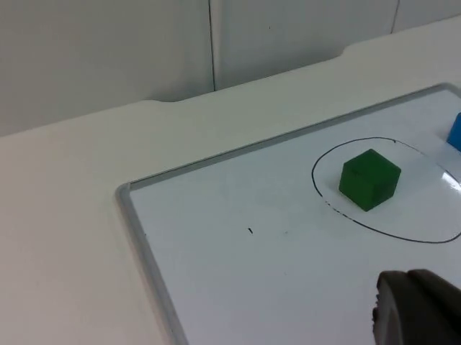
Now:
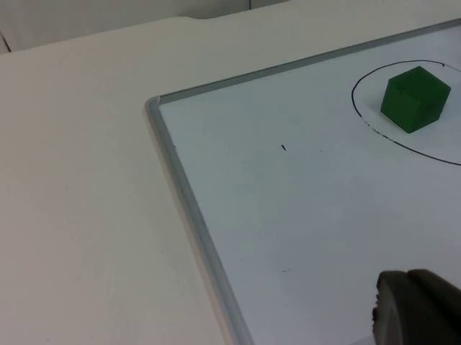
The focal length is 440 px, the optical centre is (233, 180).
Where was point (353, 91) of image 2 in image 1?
[313, 171]
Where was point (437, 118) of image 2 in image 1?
[392, 196]
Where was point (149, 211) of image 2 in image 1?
[120, 305]
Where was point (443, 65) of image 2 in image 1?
[394, 141]
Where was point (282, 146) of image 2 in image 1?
[249, 229]
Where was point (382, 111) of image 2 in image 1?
[340, 190]
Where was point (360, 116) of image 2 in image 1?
[321, 195]
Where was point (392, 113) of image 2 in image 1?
[349, 193]
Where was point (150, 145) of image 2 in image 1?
[121, 234]
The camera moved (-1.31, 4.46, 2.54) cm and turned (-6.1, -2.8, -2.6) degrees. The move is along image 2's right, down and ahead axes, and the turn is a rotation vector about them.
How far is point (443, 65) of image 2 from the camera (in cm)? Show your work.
In image 1: (394, 141)
Lens distortion: small
With the camera's turn undone = (394, 141) rotated by (6.1, 2.8, 2.6) degrees = (424, 100)
Parallax in y = 100 - 65 = 35 px
Pixels from centre = 100 - 180 = -80 px
Depth = (focal length × move down - pixels from centre × move ahead) / parallax = (440 × 4.46 - (-80) × 2.54) / 35 = (1962.4 - (-203.2)) / 35 = 2165.6 / 35 = 61.9 cm
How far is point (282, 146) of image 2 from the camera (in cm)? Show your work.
In image 1: (249, 229)
Lens distortion: small
With the camera's turn undone = (249, 229) rotated by (6.1, 2.8, 2.6) degrees = (269, 183)
Parallax in y = 183 - 146 = 37 px
Pixels from centre = 183 - 180 = 3 px
Depth = (focal length × move down - pixels from centre × move ahead) / parallax = (440 × 4.46 - 3 × 2.54) / 37 = (1962.4 - 7.62) / 37 = 1954.78 / 37 = 52.8 cm
